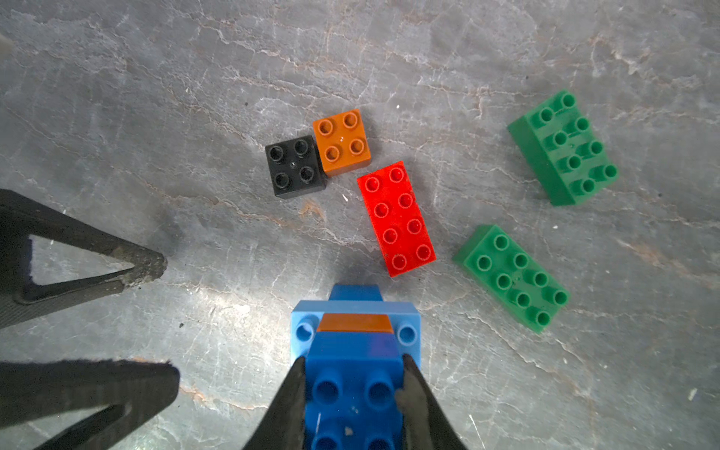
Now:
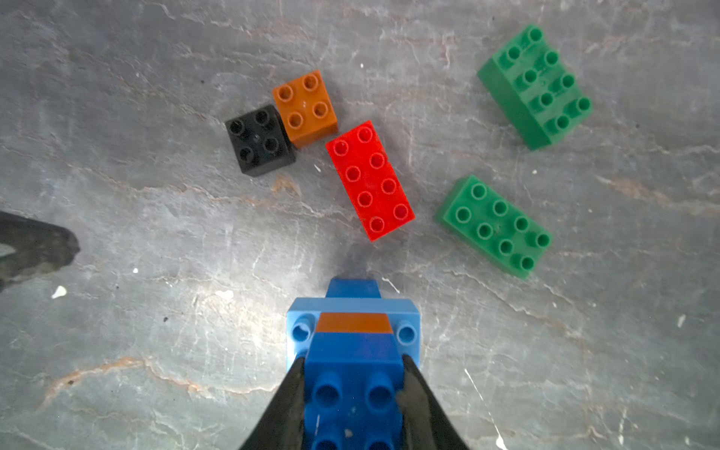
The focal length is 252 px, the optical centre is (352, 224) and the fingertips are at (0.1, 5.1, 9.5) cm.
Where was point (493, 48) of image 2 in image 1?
[524, 105]
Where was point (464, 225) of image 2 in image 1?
[484, 273]
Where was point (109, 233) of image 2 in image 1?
[139, 235]
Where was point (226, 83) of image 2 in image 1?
[268, 108]
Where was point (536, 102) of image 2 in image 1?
[563, 163]
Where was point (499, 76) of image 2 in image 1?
[529, 133]
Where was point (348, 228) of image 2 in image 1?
[368, 259]
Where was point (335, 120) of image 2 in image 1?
[368, 157]
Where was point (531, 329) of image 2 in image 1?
[539, 382]
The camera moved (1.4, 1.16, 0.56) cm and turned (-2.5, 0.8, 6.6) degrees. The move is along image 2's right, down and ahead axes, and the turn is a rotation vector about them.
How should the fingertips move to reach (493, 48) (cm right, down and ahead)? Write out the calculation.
In image 1: (524, 105)
Lens distortion: small, but non-square pixels can throw off triangulation
Depth ≈ 17.2 cm
Right of the camera ≈ 9.6 cm
Down from the camera ≈ -11.2 cm
Offset = (right, down, depth) - fingertips = (9.6, -11.2, 17.2) - (0.1, 5.1, 9.5) = (9.5, -16.3, 7.7) cm
Between the fingers? no
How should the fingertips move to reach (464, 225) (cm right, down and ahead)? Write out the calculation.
In image 1: (484, 273)
Lens distortion: small, but non-square pixels can throw off triangulation
Depth ≈ 15.7 cm
Right of the camera = (x - centre x) · depth / focal length = (464 - 352) · 15.7 / 252 = 7.0 cm
Down from the camera = (y - centre y) · depth / focal length = (225 - 224) · 15.7 / 252 = 0.1 cm
Offset = (right, down, depth) - fingertips = (7.0, 0.1, 15.7) - (0.1, 5.1, 9.5) = (6.9, -5.0, 6.2) cm
Between the fingers? no
